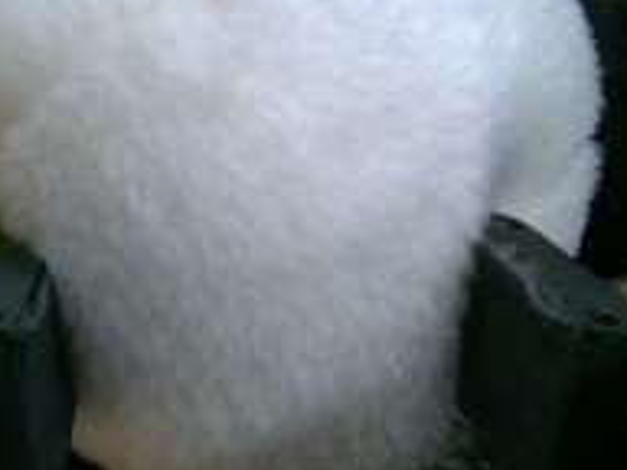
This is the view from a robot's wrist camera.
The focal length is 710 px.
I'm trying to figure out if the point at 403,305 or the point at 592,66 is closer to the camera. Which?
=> the point at 403,305
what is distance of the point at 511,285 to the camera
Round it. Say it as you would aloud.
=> eight centimetres
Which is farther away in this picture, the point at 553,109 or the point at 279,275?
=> the point at 553,109
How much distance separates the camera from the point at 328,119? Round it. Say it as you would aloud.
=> eight centimetres
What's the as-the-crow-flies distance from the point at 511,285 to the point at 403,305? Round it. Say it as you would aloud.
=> one centimetre
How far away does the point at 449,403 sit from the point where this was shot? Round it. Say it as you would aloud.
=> nine centimetres
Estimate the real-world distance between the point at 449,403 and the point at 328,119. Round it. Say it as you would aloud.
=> four centimetres
